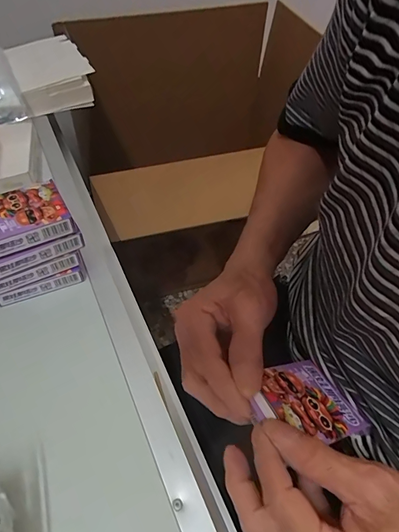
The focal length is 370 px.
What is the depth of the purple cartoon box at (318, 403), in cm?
27.3
